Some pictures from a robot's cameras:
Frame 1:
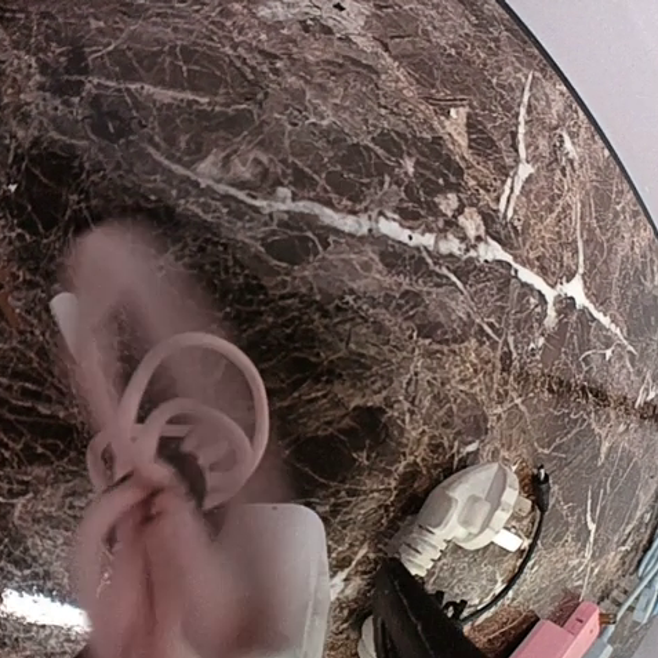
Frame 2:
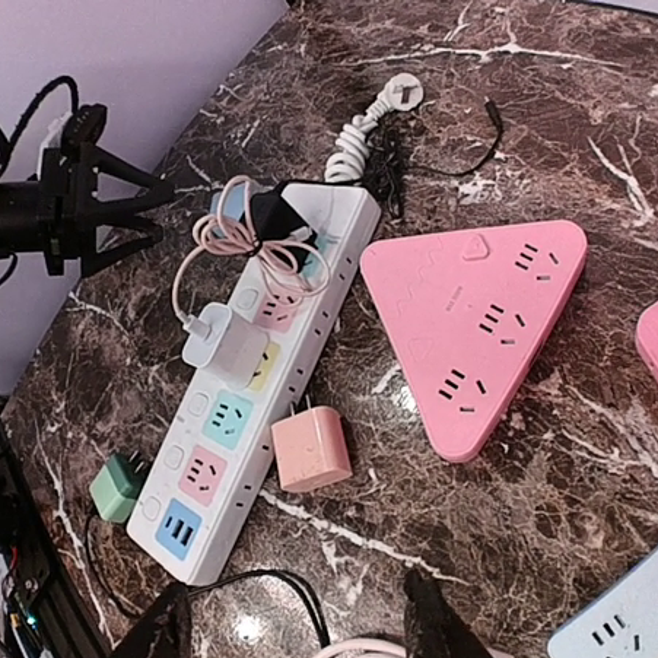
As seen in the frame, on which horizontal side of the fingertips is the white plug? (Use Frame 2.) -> left
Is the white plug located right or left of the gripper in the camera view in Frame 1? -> right
